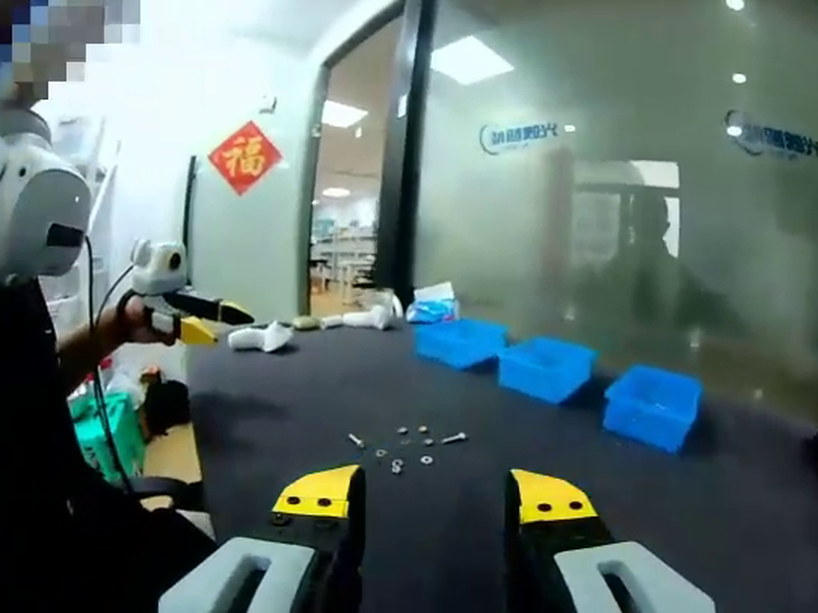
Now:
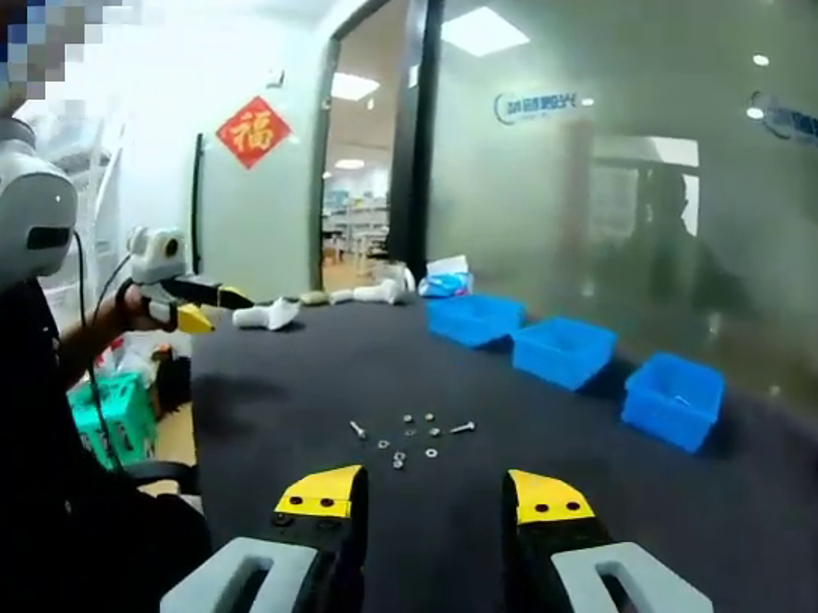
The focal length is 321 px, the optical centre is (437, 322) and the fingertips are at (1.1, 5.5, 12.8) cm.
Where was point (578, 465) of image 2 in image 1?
[568, 470]
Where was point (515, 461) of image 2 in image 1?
[505, 466]
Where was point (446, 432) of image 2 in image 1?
[439, 442]
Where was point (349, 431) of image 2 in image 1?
[347, 442]
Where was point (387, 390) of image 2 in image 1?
[380, 408]
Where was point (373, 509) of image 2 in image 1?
[370, 512]
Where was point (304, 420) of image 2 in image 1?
[302, 437]
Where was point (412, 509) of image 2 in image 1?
[411, 510]
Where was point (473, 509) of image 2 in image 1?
[469, 513]
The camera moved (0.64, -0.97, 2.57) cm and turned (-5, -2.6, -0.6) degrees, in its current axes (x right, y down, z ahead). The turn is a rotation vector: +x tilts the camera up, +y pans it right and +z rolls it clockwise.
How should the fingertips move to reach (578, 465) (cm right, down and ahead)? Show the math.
Same point in image 1: (568, 470)
Lens distortion: large, but it has little effect on this depth
Corrected for the turn = (568, 470) rotated by (5, 2.6, 0.6) degrees = (579, 441)
Shift in y = 441 - 465 = -24 px
Pixels from centre = 441 - 322 = 119 px
Depth = (focal length · move down - pixels from centre · move ahead) / shift = (321 · (-0.97) - 119 · 2.57) / (-24) = (-311.37 - 305.83) / (-24) = -617.2 / (-24) = 25.7 cm
Right of the camera ≈ 13.1 cm
Down from the camera ≈ 13.4 cm
Offset = (right, down, depth) - fingertips = (13.1, 13.4, 25.7) - (1.1, 5.5, 12.8) = (12.0, 7.9, 12.9) cm
If I closed now, would that point be between the fingertips? no
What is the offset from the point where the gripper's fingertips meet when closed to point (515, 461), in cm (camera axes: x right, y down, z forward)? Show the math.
Same point in image 1: (505, 466)
Lens distortion: too large to triangulate
Estimated depth ≈ 26.7 cm
Right of the camera ≈ 7.0 cm
Down from the camera ≈ 12.6 cm
Offset = (right, down, depth) - fingertips = (7.0, 12.6, 26.7) - (1.1, 5.5, 12.8) = (5.9, 7.1, 13.9) cm
If I closed now, would that point be between the fingertips? no
